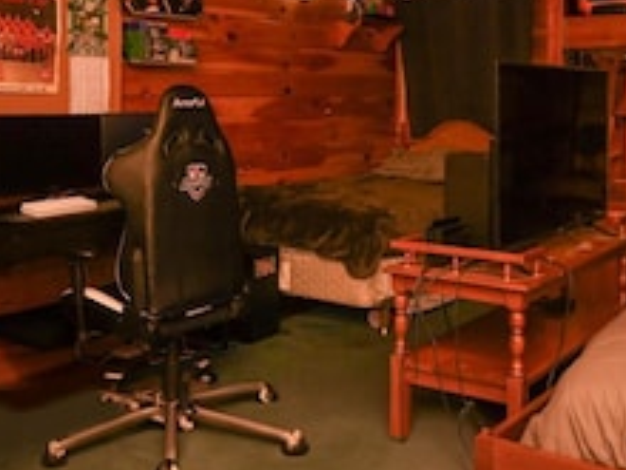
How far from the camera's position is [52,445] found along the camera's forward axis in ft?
9.39

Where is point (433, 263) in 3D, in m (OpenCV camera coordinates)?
(0.44, 0.09, 2.91)

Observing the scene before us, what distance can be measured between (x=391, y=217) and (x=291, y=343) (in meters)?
0.78

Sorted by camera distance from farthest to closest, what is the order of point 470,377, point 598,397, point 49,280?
point 49,280 > point 470,377 > point 598,397

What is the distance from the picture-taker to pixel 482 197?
2941 mm

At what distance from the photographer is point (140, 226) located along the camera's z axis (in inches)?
101

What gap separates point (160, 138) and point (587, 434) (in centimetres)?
146

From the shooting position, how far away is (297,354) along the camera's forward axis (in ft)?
13.0

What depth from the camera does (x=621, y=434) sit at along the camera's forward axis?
184 centimetres

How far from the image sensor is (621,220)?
358 cm

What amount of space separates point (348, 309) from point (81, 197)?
177 cm

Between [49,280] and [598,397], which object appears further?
[49,280]

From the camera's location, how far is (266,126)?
16.0ft

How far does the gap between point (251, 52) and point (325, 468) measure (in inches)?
106

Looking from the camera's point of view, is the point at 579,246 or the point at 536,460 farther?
the point at 579,246

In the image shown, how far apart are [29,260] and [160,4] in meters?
1.45

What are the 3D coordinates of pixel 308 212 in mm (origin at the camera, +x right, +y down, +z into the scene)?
(-7, -133, 4198)

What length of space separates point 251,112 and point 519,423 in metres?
3.07

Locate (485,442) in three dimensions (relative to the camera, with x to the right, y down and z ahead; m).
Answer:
(0.41, 0.48, 1.99)

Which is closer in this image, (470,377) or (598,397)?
(598,397)

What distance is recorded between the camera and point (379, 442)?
297 centimetres

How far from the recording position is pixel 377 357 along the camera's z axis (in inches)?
152

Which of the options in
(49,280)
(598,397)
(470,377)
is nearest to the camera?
(598,397)
